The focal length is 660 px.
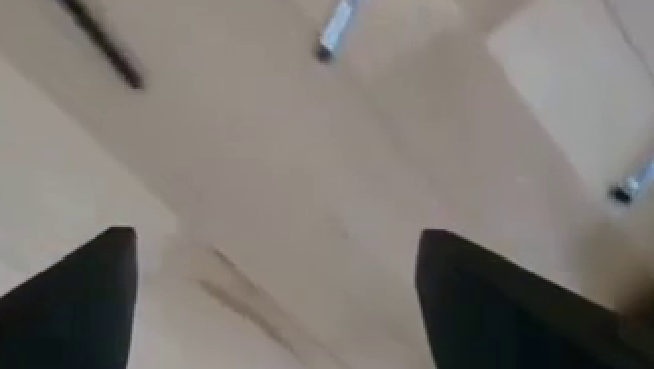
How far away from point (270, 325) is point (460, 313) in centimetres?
23.3

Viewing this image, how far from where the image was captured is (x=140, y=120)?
255 millimetres

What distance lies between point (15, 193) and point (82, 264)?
196 millimetres

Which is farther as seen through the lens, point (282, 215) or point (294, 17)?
point (282, 215)

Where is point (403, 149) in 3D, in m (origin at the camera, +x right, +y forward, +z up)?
(0.031, 0.289, 0.016)

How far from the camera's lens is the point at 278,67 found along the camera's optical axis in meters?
0.258

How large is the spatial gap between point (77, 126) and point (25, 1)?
0.053 metres

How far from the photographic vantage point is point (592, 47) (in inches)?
11.30

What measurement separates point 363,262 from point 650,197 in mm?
137

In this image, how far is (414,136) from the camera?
287mm

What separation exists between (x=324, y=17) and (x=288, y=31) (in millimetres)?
15

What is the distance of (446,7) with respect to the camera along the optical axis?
0.263 meters

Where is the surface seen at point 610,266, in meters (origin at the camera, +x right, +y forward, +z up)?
(0.135, 0.346, -0.039)

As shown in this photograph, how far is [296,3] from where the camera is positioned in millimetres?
248

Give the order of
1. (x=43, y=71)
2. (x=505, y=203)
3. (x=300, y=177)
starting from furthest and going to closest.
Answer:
1. (x=505, y=203)
2. (x=300, y=177)
3. (x=43, y=71)

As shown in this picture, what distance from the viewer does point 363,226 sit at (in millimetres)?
303

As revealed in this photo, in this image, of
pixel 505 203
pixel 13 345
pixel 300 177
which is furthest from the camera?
pixel 505 203

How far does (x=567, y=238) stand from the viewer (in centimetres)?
33.2

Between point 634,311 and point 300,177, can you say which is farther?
point 634,311

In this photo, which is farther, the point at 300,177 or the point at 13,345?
the point at 300,177

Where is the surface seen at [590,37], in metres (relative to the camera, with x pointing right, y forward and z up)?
(0.106, 0.285, 0.060)

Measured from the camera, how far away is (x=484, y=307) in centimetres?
8.9

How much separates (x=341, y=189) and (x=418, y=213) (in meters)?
0.039
